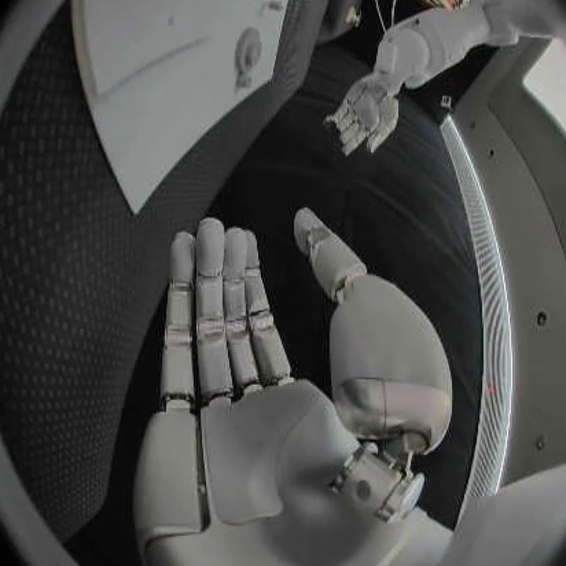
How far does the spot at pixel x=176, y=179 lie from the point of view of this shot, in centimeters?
Looks like 21.9 centimeters.
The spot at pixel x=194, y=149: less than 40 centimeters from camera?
Yes.
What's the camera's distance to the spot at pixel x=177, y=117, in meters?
I'd say 0.160 meters.
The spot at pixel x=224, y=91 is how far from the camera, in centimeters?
It's about 21.2 centimeters away.
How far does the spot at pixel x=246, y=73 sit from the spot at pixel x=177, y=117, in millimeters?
~149 millimeters
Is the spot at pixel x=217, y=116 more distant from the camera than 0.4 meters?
No.
